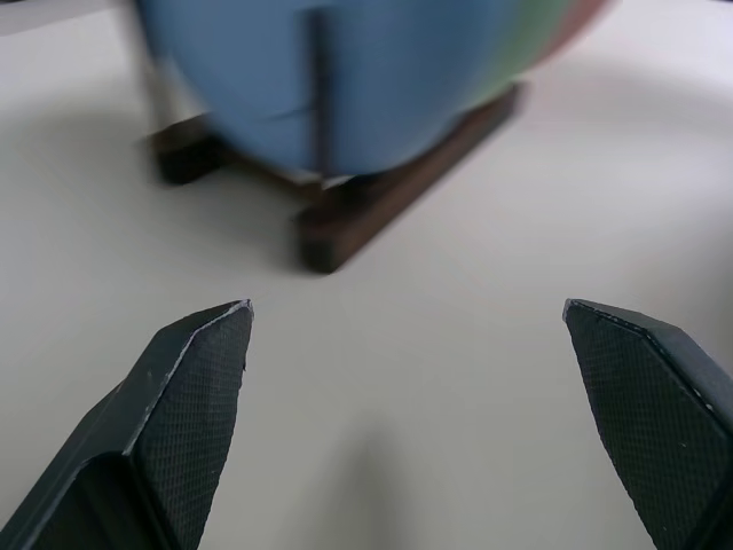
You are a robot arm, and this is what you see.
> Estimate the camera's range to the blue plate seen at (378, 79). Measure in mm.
143 millimetres or so.
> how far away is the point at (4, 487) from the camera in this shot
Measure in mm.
Estimated at 120 millimetres.
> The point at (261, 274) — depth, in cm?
Maybe 19.2 centimetres.
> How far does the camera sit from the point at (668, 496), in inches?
The camera is 2.6 inches from the point at (668, 496).
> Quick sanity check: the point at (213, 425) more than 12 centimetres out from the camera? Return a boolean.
false
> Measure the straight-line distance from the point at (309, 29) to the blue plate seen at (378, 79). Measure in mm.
I get 25 millimetres.
